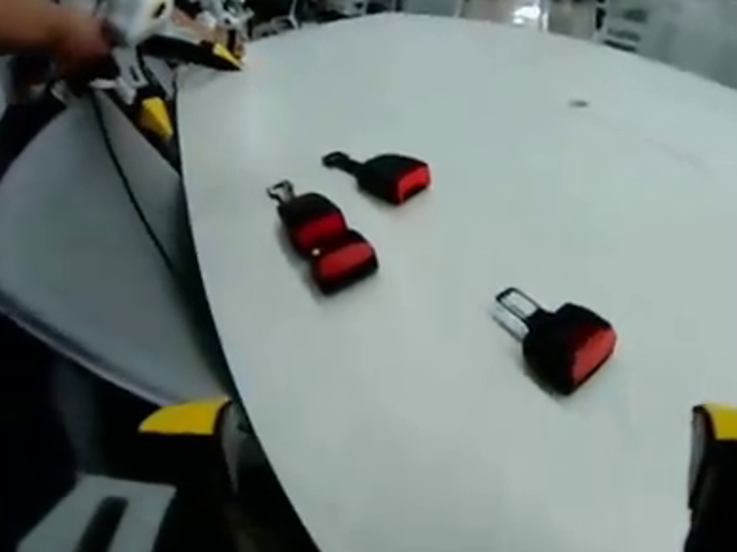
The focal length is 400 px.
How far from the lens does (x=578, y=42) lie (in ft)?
3.19

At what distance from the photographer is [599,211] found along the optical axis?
34.4cm

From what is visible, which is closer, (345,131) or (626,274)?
(626,274)

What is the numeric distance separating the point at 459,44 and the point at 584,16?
436.4cm

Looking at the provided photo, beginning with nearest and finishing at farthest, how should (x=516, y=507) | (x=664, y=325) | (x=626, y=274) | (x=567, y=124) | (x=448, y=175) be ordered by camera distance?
1. (x=516, y=507)
2. (x=664, y=325)
3. (x=626, y=274)
4. (x=448, y=175)
5. (x=567, y=124)

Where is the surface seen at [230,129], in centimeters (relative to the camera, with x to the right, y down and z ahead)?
(-25.5, -24.9, 65.3)

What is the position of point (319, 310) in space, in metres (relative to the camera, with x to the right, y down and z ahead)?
(-0.038, 0.026, 0.308)

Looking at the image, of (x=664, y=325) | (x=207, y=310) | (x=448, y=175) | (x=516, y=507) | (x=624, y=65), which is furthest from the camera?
(x=624, y=65)

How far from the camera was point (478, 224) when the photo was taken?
1.171 ft

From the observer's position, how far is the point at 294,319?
0.999 feet

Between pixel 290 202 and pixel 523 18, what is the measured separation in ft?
18.15

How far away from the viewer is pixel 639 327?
241 millimetres

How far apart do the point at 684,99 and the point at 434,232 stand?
691 mm

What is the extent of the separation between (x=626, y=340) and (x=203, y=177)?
534 millimetres

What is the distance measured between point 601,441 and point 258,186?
0.44 meters

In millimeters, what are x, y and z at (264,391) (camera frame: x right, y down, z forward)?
(-72, 78, 260)

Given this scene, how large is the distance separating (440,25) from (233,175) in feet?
4.00

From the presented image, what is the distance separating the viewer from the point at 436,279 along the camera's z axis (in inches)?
12.30

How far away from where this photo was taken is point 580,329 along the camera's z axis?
21.6cm

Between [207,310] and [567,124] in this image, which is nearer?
[207,310]

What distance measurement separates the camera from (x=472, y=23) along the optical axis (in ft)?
4.30

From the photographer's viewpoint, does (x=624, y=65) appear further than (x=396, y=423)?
Yes

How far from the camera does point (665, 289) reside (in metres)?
0.26
